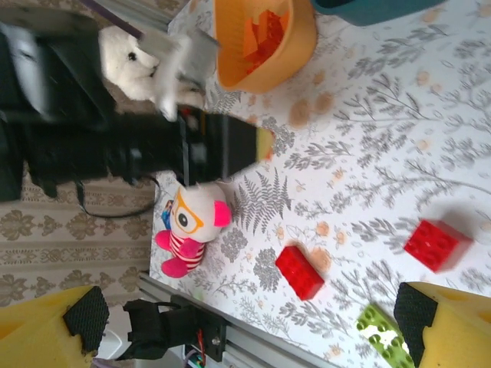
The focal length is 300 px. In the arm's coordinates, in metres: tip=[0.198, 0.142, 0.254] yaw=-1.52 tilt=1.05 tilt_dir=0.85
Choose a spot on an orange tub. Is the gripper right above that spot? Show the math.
Orange tub: pixel (265, 39)
Going straight down, the gripper lands at: (483, 263)
Offset right in the picture ≈ -0.204 m
Offset up in the picture ≈ 0.316 m
Picture right, in the arm's axes = (cos(yaw), sin(yaw)) = (cos(-1.52), sin(-1.52)) = (0.051, -0.999)
Picture up, in the arm's axes = (-sin(yaw), cos(yaw)) = (0.999, 0.051)
Move = offset right * picture right + offset up * picture up = -0.204 * (0.051, -0.999) + 0.316 * (0.999, 0.051) = (0.305, 0.220) m
Target = tip + move = (0.198, 0.142) + (0.305, 0.220) = (0.503, 0.362) m
Distance to move = sqrt(0.305^2 + 0.220^2) = 0.376 m
Lined up (within 0.02 m)? 0.376 >= 0.02, so no
